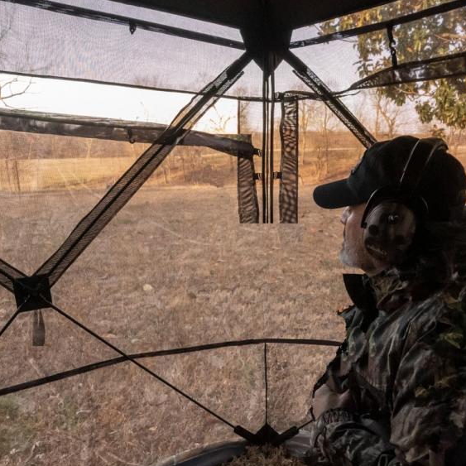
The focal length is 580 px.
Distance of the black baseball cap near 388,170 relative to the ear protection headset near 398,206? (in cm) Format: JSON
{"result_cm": 6.9}
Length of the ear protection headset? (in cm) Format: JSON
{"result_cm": 20.8}
